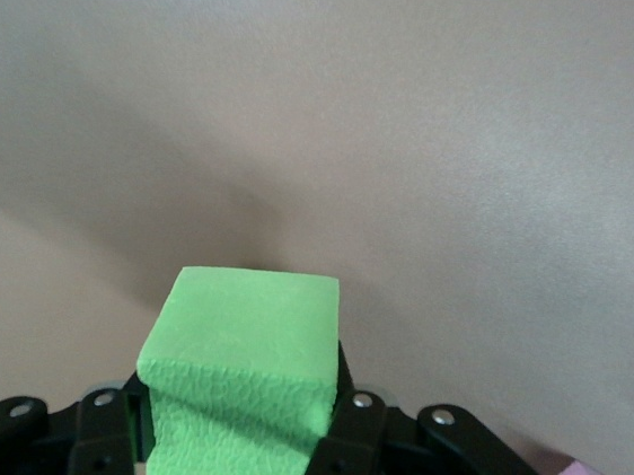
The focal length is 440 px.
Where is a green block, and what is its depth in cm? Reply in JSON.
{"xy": [239, 357], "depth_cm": 12.1}
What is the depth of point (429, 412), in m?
0.109
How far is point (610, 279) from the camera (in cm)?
20.3
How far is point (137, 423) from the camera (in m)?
0.116
